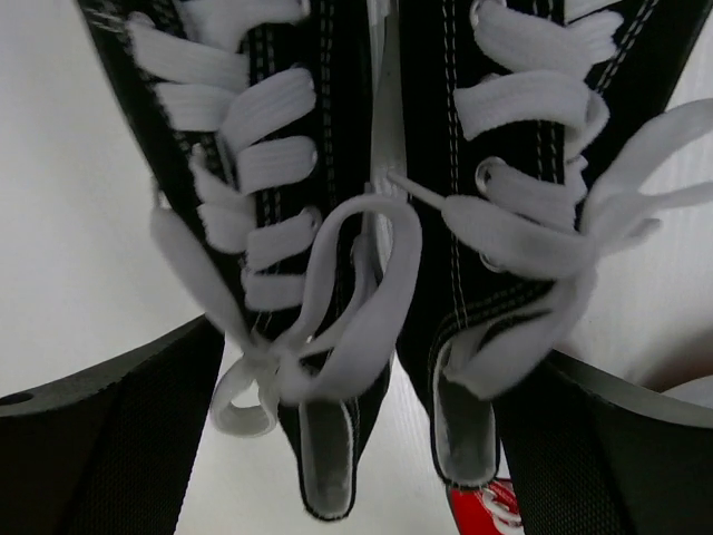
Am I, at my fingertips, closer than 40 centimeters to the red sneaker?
Yes.

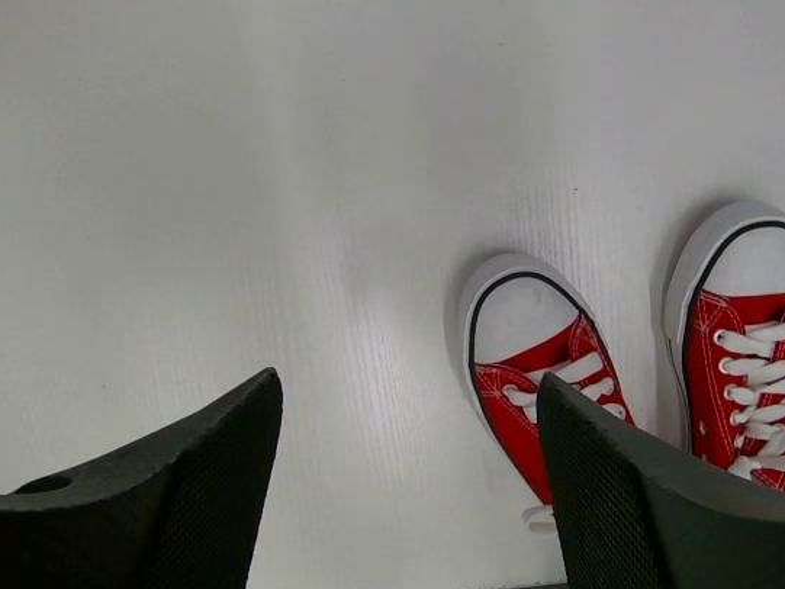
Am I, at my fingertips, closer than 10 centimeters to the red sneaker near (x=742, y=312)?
No.

